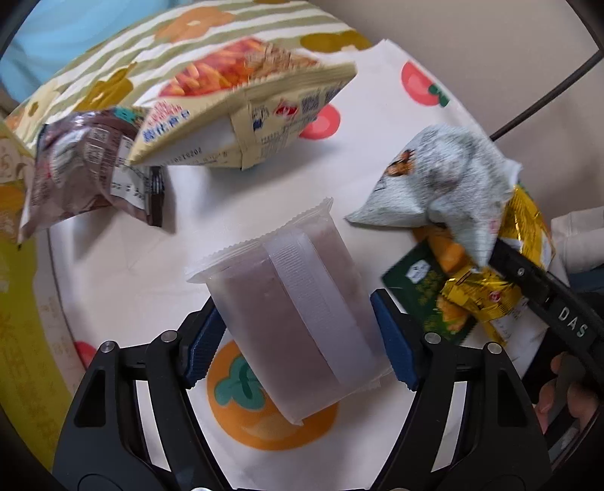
What distance separates the spot at [244, 328] from the camera? Tell me briefly. Answer: 0.09 m or so.
What distance separates the spot at [298, 403] from the camera? Tell me briefly. Answer: 0.09 m or so.
What distance separates the spot at [191, 338] from the camera? Tell me briefly. Answer: 0.07 m or so.
